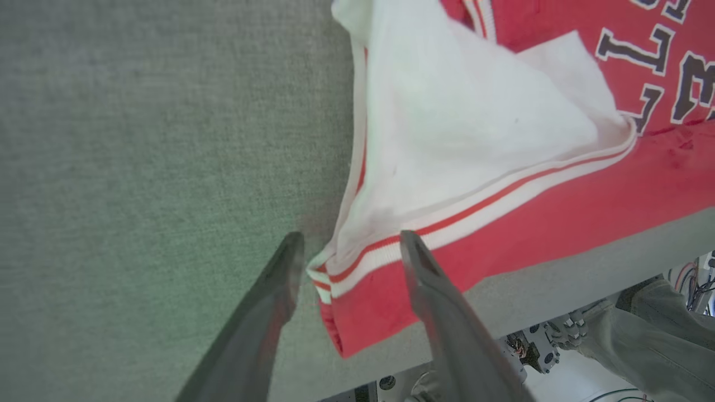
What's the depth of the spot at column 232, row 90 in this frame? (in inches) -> 3.8
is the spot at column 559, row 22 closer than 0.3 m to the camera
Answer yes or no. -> Yes.
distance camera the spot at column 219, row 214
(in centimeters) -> 10.6
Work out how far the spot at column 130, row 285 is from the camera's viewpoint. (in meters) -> 0.105
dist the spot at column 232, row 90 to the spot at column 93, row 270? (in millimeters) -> 86
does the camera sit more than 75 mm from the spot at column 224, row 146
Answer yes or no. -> Yes.
